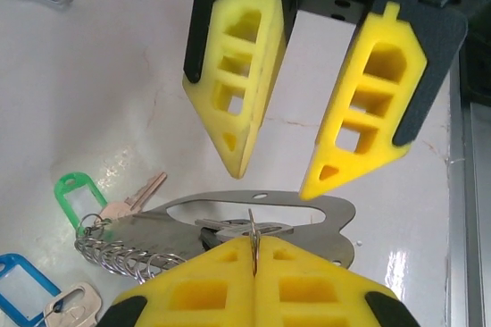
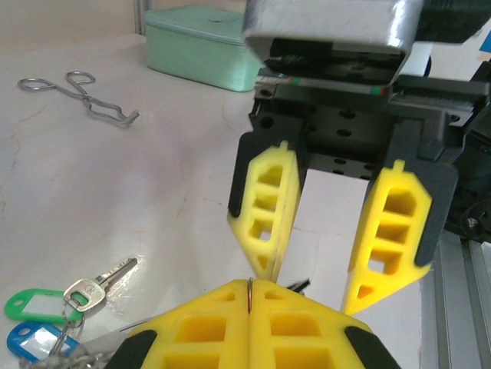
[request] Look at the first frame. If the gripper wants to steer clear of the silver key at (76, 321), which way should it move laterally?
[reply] Right
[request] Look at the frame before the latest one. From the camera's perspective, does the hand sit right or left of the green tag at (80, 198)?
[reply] Right
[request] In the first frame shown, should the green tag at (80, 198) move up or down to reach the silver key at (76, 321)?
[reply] Down
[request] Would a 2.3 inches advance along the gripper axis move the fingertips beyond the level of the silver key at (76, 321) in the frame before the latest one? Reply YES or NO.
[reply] YES
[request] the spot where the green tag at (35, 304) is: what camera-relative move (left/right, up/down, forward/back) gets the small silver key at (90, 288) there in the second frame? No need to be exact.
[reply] Left: 1 inch, down: 0 inches and back: 1 inch
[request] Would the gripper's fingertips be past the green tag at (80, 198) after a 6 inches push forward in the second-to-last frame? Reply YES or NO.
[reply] YES
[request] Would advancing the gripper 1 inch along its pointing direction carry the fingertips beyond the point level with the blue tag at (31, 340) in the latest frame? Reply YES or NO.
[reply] NO
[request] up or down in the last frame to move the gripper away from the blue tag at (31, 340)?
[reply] Up
